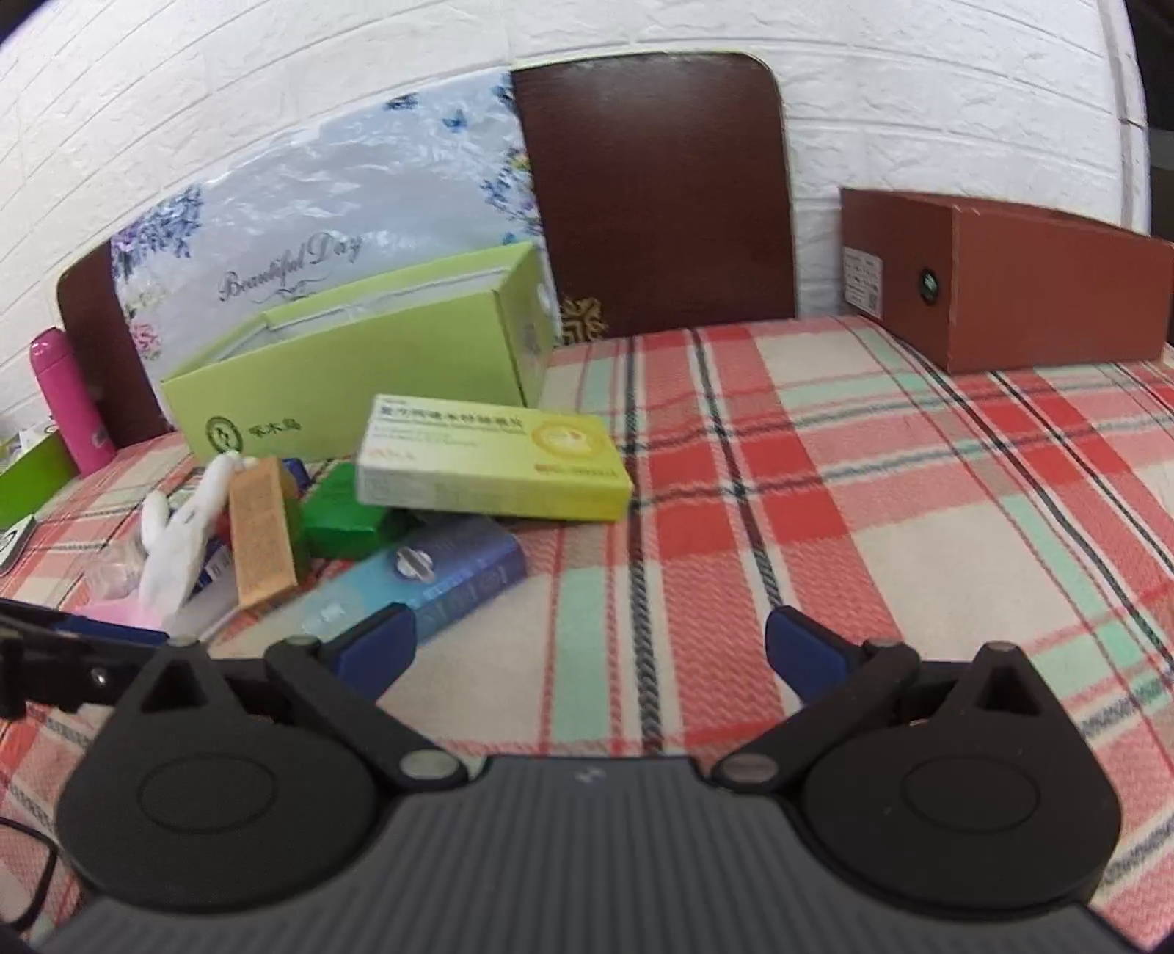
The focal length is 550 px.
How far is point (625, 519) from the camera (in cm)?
24.7
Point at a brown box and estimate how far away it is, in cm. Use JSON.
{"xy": [980, 282], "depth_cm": 26.0}
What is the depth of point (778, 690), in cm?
15.9
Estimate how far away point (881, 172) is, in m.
0.390
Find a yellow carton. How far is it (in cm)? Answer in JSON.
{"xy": [430, 455], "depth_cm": 22.4}
